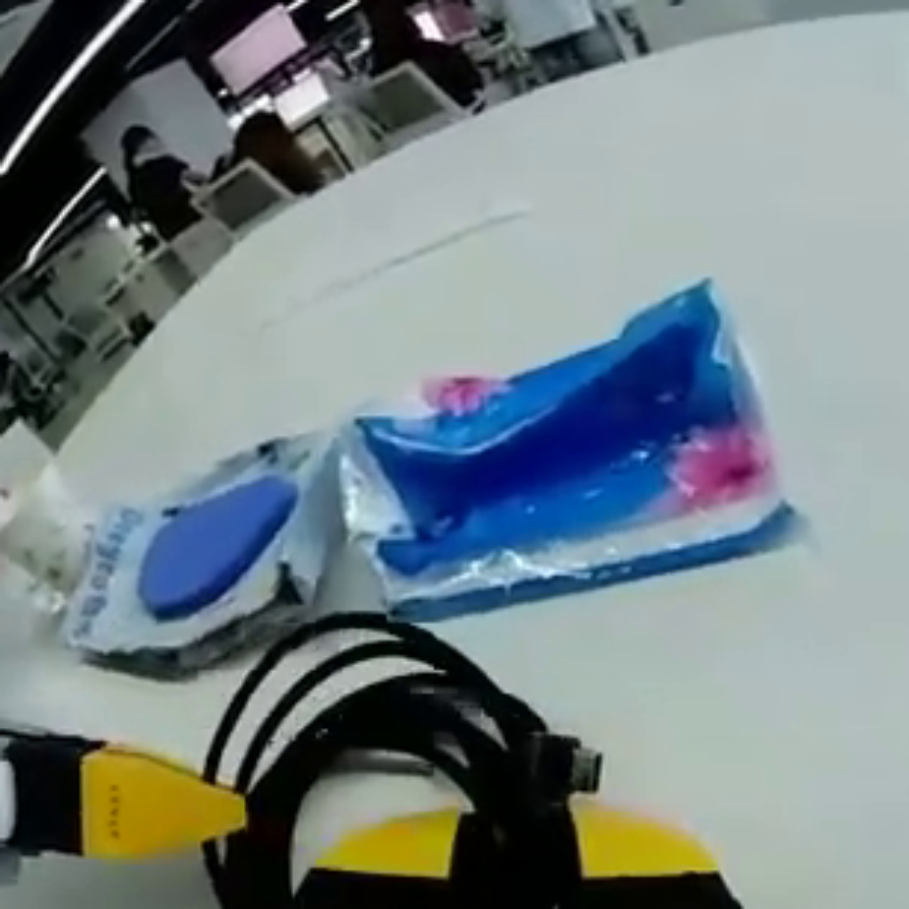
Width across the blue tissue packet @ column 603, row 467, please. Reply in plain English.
The width across the blue tissue packet @ column 603, row 467 works out to 5.2 inches.
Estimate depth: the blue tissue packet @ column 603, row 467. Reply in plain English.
Seen from the camera, the blue tissue packet @ column 603, row 467 lies at a depth of 7.6 inches.
